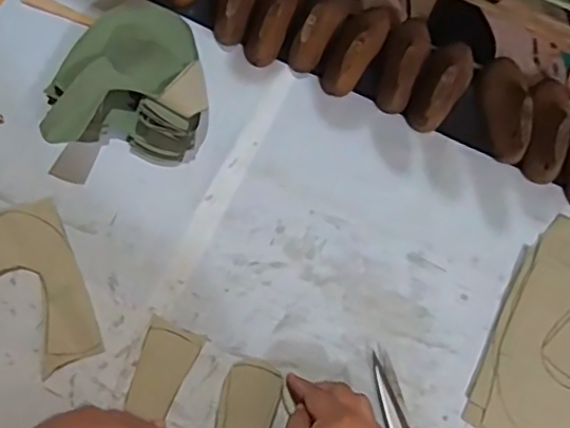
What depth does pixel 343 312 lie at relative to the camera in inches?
25.48

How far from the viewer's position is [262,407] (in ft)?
1.938

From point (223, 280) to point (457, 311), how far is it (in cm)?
24.8

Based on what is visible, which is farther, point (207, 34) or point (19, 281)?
point (207, 34)

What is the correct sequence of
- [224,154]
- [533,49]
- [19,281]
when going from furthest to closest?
[533,49] > [224,154] > [19,281]

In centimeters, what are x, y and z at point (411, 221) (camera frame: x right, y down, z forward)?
(13.5, 0.8, 70.0)

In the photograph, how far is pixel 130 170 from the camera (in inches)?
26.40

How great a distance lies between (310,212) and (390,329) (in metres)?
0.150

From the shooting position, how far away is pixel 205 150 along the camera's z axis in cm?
69.0

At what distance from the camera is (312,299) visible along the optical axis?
0.647 m

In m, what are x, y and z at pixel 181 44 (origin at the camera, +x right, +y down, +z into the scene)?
(-0.126, -0.199, 0.702)

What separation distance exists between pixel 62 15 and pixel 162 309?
15.69 inches

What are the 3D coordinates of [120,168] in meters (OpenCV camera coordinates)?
(-0.191, -0.052, 0.670)

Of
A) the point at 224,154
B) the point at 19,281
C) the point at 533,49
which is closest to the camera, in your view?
the point at 19,281

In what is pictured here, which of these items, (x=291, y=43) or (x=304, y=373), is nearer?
(x=304, y=373)

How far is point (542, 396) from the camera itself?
63.4 cm

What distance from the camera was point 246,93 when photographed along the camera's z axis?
0.726 m

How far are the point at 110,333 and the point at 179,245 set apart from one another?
0.119 metres

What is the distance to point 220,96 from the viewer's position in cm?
71.6

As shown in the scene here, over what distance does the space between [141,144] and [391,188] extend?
289 mm

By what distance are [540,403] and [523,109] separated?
1.023 ft

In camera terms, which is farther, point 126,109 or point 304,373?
point 126,109

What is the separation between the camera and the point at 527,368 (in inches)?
25.31
